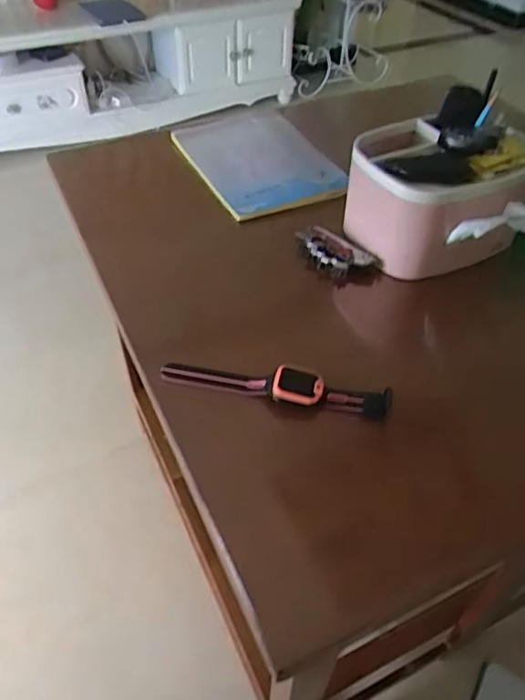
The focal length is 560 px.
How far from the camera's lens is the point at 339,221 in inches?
29.05

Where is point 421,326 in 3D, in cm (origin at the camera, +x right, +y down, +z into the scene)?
(21.0, -3.1, 73.9)

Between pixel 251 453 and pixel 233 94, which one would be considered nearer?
pixel 251 453

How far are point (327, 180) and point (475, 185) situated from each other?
21.8 cm

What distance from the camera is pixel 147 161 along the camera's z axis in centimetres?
87.2

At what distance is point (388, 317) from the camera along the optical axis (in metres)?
0.731

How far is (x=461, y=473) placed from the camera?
0.548 m

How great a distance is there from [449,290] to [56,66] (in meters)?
2.038

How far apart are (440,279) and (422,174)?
12.5cm

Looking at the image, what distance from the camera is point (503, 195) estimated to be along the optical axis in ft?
2.043

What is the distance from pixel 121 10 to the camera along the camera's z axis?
2043mm

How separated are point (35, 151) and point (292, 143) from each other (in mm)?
1623

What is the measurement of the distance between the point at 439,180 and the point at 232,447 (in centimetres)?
36.5

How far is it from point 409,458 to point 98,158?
2.231 feet

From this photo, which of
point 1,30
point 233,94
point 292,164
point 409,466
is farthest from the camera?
point 233,94

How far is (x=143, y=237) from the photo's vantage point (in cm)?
87.7

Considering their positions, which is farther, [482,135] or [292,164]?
[292,164]

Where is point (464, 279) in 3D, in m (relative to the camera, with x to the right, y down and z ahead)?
(0.245, -0.086, 0.678)

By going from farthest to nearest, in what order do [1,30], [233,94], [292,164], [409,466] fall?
[233,94] > [1,30] > [292,164] > [409,466]

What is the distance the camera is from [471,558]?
23.55 inches

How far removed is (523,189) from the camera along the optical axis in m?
0.626

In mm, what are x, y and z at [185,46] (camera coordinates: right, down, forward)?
(-310, -1223, 2246)

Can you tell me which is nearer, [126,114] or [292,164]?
[292,164]
